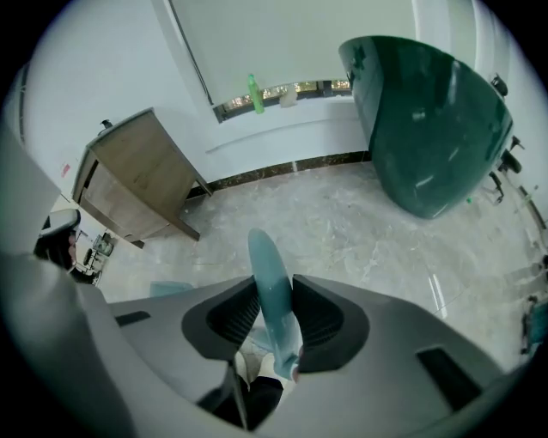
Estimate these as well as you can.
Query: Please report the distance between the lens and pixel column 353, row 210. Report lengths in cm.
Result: I'd estimate 63.9 cm.
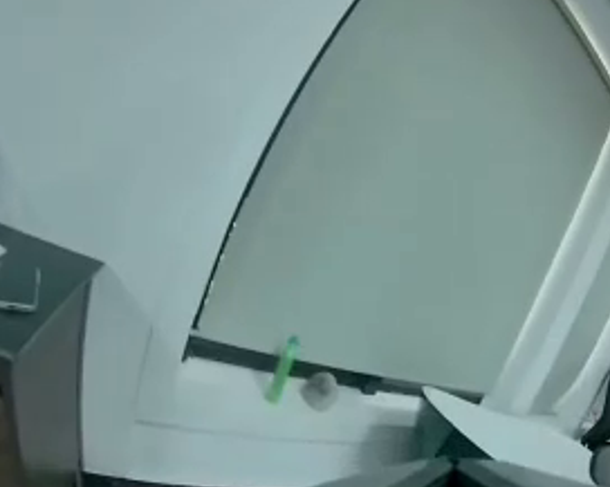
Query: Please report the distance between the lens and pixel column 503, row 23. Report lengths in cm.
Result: I'd estimate 117.0 cm.
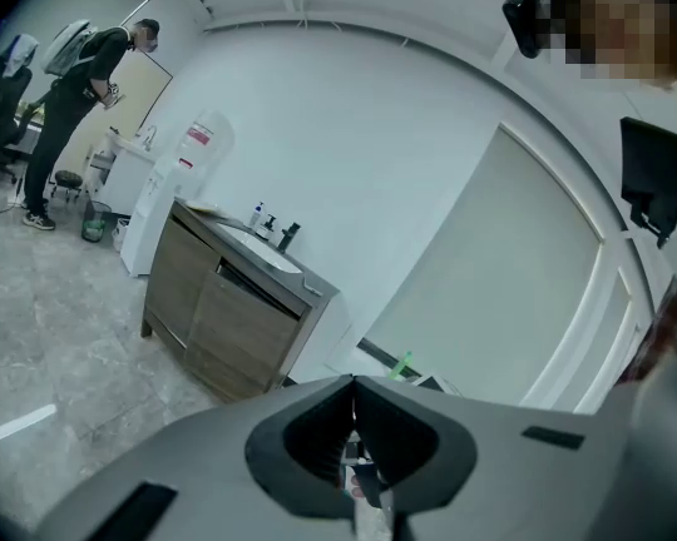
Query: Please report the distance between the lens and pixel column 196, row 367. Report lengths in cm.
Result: I'd estimate 64.1 cm.
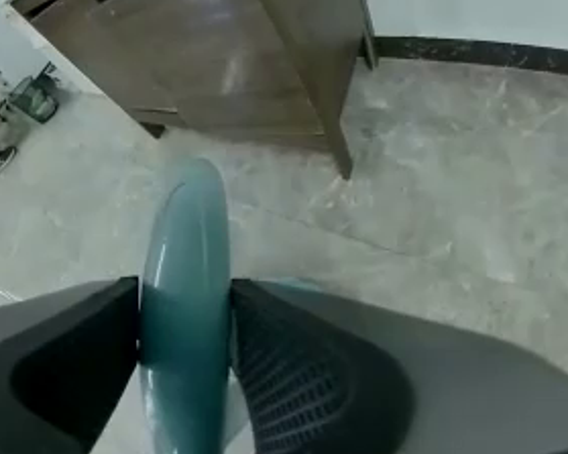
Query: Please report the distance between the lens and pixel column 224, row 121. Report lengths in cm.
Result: I'd estimate 73.8 cm.
